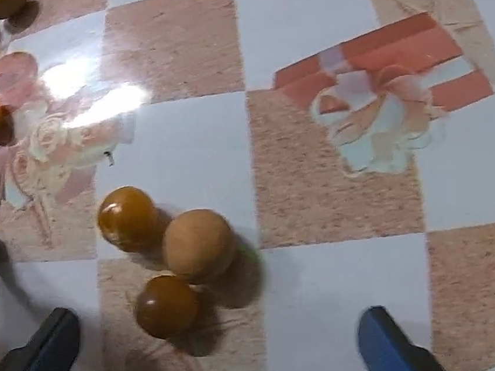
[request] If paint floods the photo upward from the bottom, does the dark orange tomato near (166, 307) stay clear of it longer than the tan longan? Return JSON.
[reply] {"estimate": "no"}
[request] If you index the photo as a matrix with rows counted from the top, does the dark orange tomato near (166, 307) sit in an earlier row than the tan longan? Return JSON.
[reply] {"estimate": "no"}
